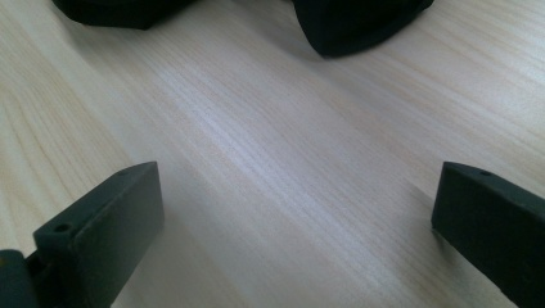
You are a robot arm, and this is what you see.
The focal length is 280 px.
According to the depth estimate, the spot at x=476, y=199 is 6.5 cm from the camera.
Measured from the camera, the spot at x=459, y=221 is 7.0 cm away.
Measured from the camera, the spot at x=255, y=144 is 11.0 cm away.
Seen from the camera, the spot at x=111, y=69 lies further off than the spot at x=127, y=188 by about 6.2 cm.
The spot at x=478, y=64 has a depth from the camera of 13.0 cm.
